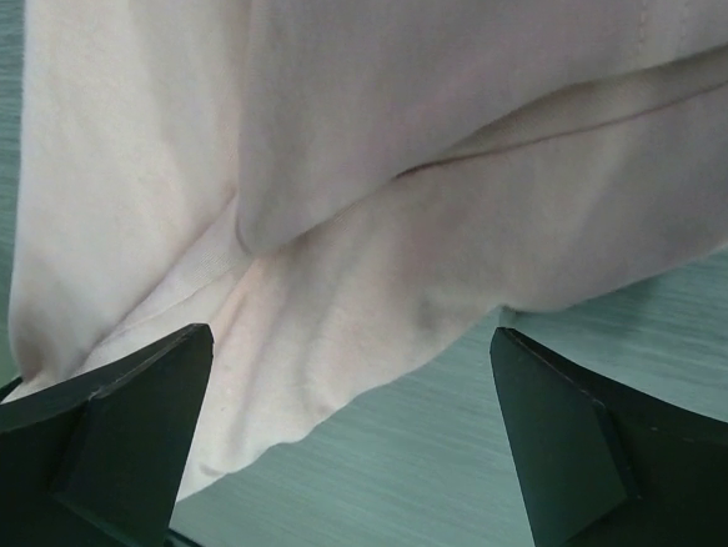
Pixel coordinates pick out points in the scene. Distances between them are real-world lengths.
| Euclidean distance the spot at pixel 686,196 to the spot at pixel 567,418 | 5.8 cm |
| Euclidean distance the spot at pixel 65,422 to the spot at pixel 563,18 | 11.6 cm |
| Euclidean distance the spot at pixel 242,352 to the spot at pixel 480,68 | 15.3 cm |
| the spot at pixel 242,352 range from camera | 21.3 cm |
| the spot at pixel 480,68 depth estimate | 10.9 cm |
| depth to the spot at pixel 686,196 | 11.1 cm |
